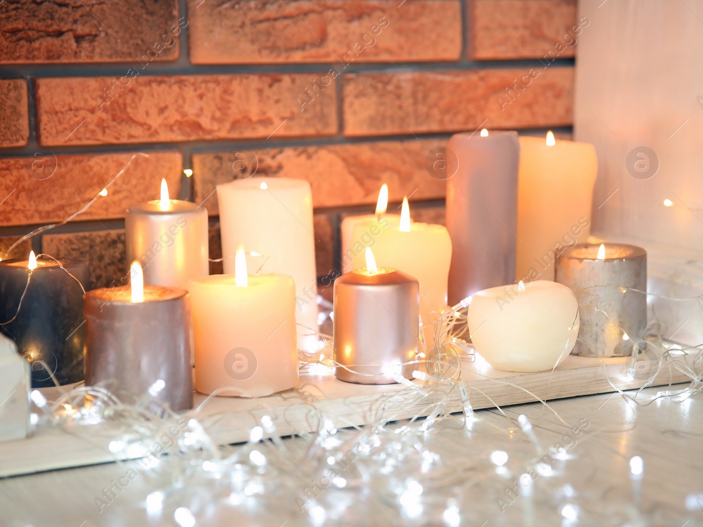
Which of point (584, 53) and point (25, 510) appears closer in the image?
point (25, 510)

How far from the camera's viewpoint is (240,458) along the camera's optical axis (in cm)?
67

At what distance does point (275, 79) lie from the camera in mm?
1021

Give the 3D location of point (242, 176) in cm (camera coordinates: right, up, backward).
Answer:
(-14, 11, -102)

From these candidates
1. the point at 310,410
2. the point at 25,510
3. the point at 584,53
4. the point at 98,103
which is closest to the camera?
the point at 25,510

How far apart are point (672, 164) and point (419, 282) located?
40 centimetres

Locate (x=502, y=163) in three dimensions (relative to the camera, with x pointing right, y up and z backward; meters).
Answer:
(0.18, 0.12, -0.92)

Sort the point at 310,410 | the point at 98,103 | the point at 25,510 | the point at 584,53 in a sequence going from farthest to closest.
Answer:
1. the point at 584,53
2. the point at 98,103
3. the point at 310,410
4. the point at 25,510

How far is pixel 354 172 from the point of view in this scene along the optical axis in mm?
1087

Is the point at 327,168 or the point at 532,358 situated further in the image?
the point at 327,168

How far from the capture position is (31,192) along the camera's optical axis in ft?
3.06

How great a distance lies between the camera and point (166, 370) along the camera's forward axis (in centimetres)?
69

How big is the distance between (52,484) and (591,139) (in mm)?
875

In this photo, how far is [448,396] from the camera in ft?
2.43

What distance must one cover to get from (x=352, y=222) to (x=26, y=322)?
380 mm

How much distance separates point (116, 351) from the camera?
676mm

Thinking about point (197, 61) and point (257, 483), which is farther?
point (197, 61)

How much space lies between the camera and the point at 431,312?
89 cm

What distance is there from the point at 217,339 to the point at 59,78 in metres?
0.41

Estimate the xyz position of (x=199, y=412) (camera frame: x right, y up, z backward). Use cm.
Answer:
(-14, -14, -70)

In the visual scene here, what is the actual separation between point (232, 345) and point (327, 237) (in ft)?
1.26

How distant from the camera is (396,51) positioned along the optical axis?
1.08 m

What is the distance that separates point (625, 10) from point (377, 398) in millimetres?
673
